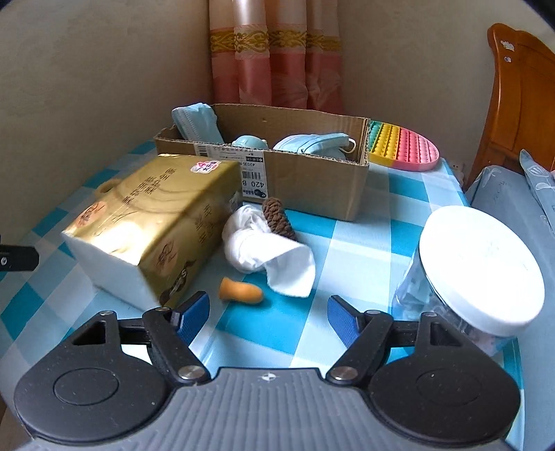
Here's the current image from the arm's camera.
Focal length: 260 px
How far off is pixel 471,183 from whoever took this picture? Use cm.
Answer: roughly 81.5 cm
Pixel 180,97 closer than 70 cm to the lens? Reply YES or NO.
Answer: YES
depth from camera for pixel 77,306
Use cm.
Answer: roughly 17.1 cm
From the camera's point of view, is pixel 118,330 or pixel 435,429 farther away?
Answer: pixel 118,330
